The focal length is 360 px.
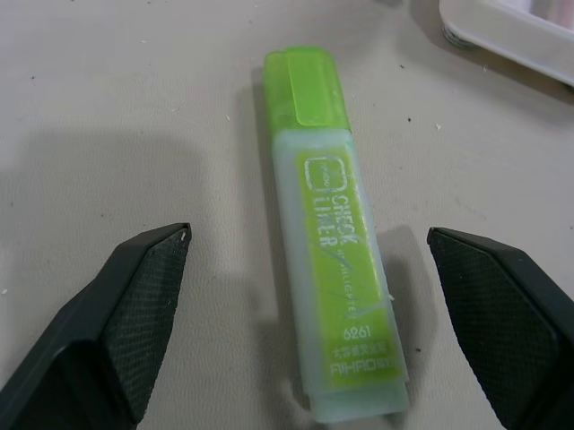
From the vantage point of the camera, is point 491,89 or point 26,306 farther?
point 491,89

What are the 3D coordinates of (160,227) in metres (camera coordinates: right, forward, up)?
(-0.038, 0.106, -0.003)

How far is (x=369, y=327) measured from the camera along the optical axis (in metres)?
0.09

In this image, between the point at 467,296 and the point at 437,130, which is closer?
the point at 467,296

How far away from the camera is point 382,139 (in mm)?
127

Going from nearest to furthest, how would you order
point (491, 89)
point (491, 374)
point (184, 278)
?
point (491, 374) < point (184, 278) < point (491, 89)

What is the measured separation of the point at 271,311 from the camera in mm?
100

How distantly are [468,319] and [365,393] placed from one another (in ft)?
0.10

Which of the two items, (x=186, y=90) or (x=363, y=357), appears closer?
(x=363, y=357)

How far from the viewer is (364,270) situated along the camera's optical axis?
9.0cm

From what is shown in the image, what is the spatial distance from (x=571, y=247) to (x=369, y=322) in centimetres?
8.5

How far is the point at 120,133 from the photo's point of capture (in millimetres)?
116

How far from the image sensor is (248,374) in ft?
0.30

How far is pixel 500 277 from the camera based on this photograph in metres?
0.07

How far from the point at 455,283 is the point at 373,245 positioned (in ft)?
0.07

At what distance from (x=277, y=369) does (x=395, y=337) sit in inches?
1.27

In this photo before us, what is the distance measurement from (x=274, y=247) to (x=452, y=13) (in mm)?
114

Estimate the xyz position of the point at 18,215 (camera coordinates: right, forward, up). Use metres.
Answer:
(-0.079, 0.103, 0.000)

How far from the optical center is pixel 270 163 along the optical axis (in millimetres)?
118

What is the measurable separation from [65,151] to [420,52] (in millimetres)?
139

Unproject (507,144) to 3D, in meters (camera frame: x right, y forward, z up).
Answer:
(0.084, 0.133, 0.027)

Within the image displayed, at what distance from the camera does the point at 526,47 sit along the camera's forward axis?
13.1 cm

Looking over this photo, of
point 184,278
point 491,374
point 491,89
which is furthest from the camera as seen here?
point 491,89
